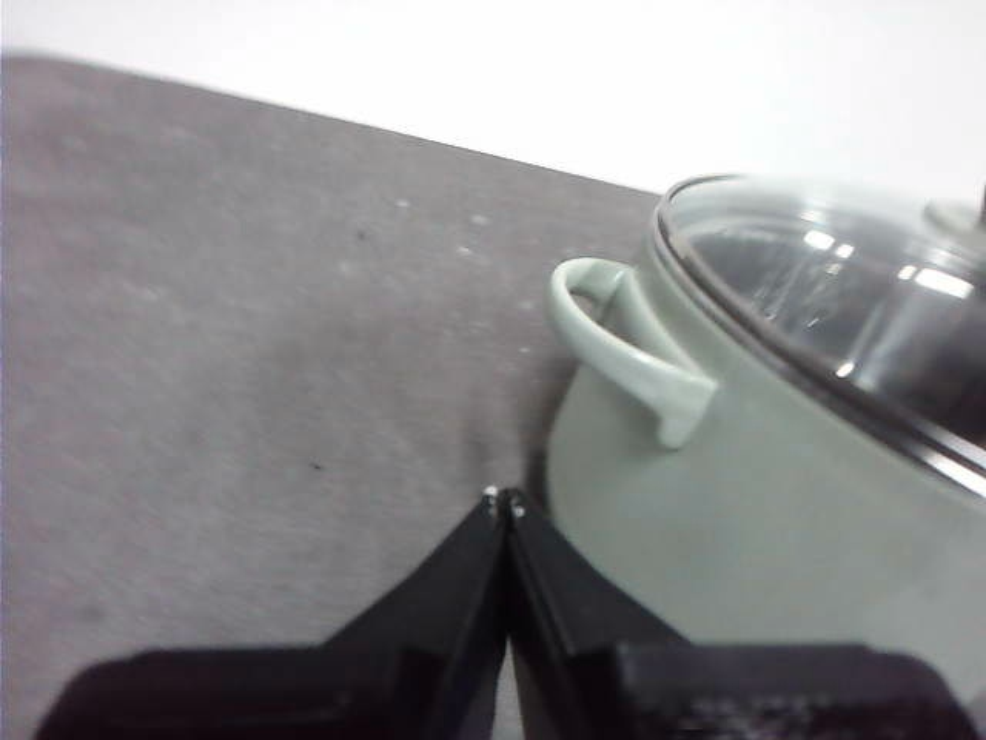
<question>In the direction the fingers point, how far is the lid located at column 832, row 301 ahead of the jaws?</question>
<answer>In the pointing direction, the distance still to close between the jaws and the lid located at column 832, row 301 is 20.9 centimeters.</answer>
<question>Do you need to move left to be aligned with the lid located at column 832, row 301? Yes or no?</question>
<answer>no</answer>
